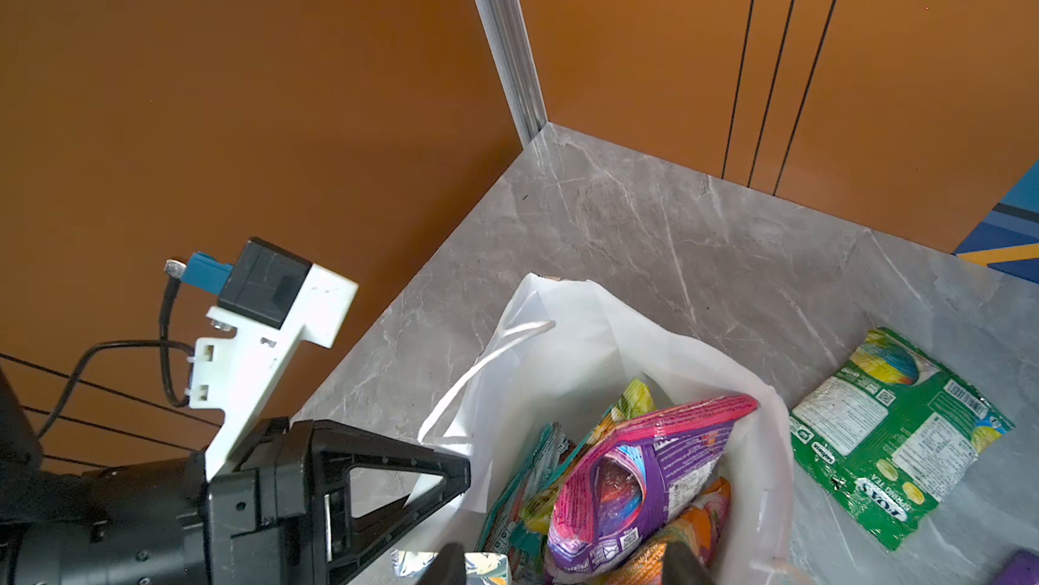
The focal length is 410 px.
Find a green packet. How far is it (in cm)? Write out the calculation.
Pixel: (892, 435)
Edges: (830, 494), (949, 369)
Size in pixels = sqrt((949 - 830)^2 + (494 - 369)^2) = 173 px
Physical size: about 16.0 cm
Distance from the camera = focal length * physical size / size in pixels = 410 * 16.0 / 173 = 37.9 cm
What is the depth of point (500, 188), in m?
0.682
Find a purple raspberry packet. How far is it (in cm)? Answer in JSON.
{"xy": [644, 480], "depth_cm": 22.8}
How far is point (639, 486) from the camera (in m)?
0.228
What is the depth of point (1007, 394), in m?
0.404
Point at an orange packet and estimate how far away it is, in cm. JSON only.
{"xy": [650, 569], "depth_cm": 23.5}
